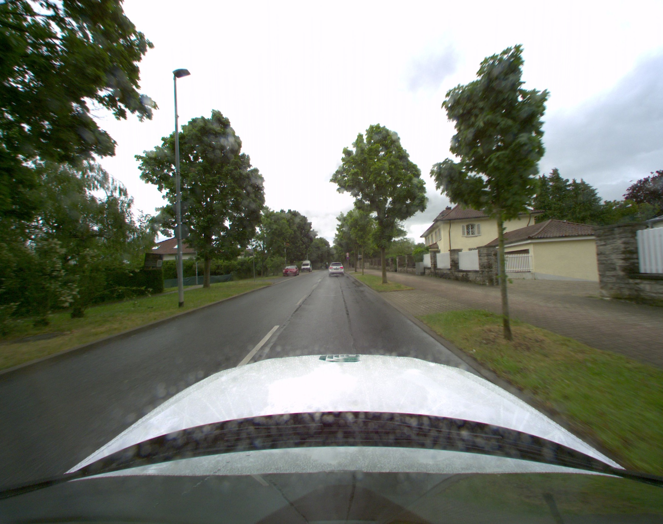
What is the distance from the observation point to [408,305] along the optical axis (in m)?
7.73

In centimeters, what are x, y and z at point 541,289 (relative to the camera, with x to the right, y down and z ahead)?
(778, 109, 940)

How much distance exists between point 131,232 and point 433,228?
3772 centimetres

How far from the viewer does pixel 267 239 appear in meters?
30.6

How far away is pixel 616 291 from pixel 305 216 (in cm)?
5315

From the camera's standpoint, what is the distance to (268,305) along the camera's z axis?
8825 mm

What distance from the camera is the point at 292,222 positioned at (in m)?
45.6

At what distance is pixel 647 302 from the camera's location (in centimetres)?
591

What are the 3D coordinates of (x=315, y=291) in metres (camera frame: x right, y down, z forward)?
(-1.11, 1.59, 12.94)

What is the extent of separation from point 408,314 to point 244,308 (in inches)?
210

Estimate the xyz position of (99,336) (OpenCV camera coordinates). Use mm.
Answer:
(-4738, 1507, 4961)

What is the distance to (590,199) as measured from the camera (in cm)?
4231

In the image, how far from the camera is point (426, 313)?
6.41 metres

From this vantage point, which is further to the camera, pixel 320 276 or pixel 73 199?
pixel 320 276

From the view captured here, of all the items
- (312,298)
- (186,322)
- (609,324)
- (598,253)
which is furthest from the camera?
(312,298)

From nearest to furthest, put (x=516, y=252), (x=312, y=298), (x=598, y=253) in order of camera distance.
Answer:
(x=598, y=253), (x=312, y=298), (x=516, y=252)

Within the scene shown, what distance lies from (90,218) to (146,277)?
6.26 m

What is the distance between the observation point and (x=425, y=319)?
594 cm

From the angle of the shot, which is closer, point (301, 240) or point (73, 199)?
point (73, 199)

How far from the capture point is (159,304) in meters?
9.91

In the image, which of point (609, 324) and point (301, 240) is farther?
point (301, 240)

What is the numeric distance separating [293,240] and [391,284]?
3378 centimetres

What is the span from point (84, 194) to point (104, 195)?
993 mm
